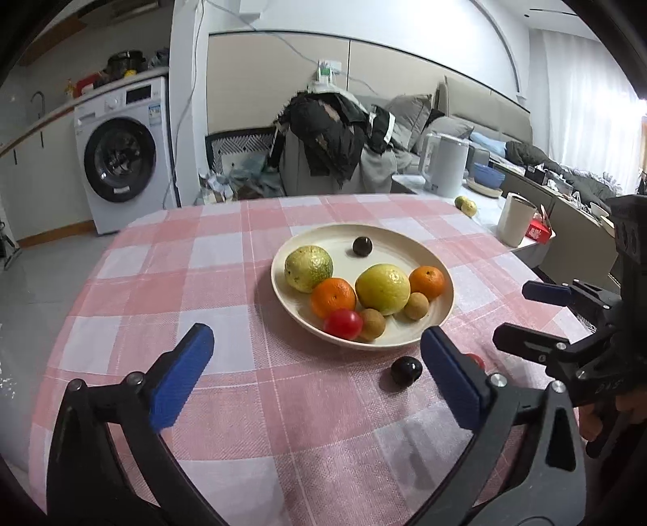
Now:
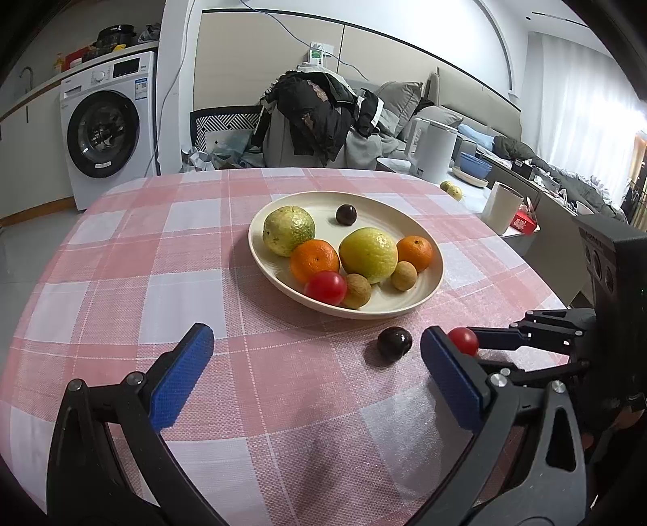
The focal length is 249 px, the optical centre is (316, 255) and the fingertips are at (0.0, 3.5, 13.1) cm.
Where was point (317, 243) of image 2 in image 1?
[335, 282]
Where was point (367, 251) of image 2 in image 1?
[381, 288]
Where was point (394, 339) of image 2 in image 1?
[406, 368]
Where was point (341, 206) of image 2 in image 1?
[357, 239]
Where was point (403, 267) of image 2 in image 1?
[415, 298]
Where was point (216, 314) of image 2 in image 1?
[244, 348]
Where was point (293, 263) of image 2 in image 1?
[314, 300]
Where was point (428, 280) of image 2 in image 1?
[440, 307]
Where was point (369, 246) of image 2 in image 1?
[383, 283]
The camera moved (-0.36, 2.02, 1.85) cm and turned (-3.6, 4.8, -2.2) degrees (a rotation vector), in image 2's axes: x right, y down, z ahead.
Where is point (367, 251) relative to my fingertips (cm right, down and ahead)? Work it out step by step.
Same point in image 1: (381, 288)
Lens distortion: small
With the camera's turn undone = (381, 288) rotated by (3.6, -4.8, 2.2) degrees = (358, 274)
Disparity in y = 274 - 251 = 23 px
Pixels from centre = 274 - 255 = 19 px
Depth = (focal length * move down - pixels from centre * move ahead) / disparity = (249 * 2.02 - 19 * 1.85) / 23 = (502.98 - 35.15) / 23 = 467.83 / 23 = 20.3 cm
Right of the camera = (x - centre x) * depth / focal length = (367 - 316) * 20.3 / 249 = 4.2 cm
Down from the camera = (y - centre y) * depth / focal length = (251 - 255) * 20.3 / 249 = -0.3 cm
From the fingertips = (right, down, depth) - fingertips = (4.2, -0.3, 20.3) - (0.0, 3.5, 13.1) = (4.2, -3.8, 7.2) cm
Is that point where the fingertips would close? no
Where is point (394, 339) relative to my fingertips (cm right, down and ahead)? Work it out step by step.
Same point in image 1: (406, 368)
Lens distortion: too large to triangulate
Depth: about 16.6 cm
Right of the camera: about 5.6 cm
Down from the camera: about 6.1 cm
From the fingertips = (right, down, depth) - fingertips = (5.6, 6.1, 16.6) - (0.0, 3.5, 13.1) = (5.6, 2.6, 3.5) cm
Is that point where the fingertips would close? no
